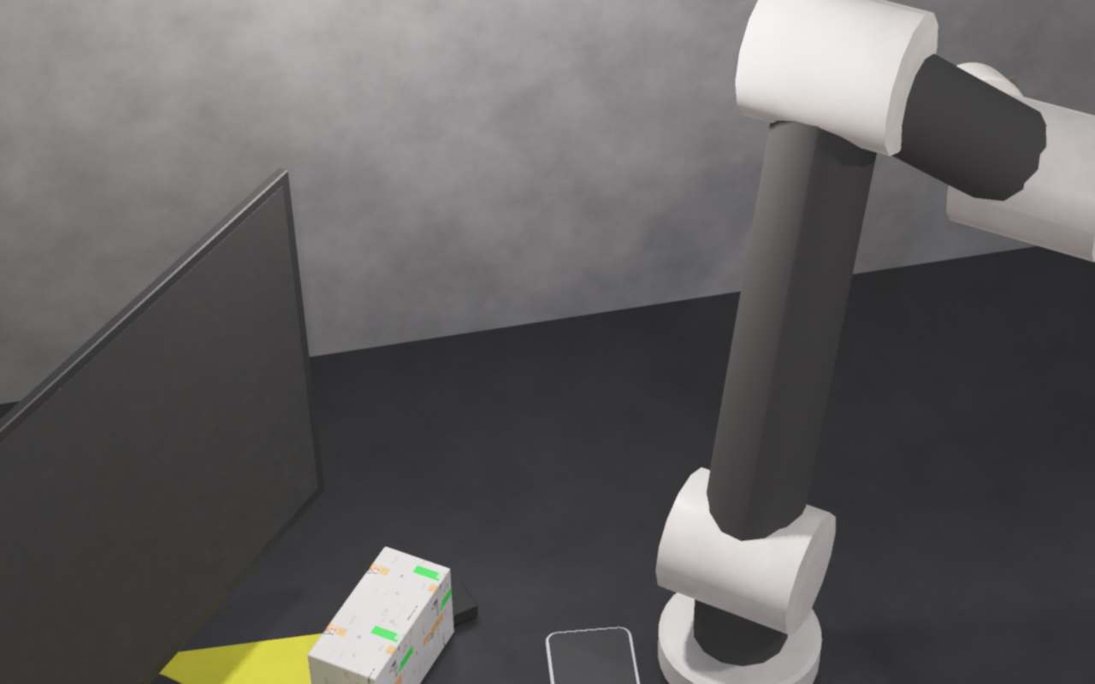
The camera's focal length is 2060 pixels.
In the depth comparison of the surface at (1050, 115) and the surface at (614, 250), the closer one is the surface at (1050, 115).
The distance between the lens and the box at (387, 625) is 168 centimeters.
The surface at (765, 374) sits 156 centimeters from the camera.
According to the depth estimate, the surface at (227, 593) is 166 centimeters from the camera.
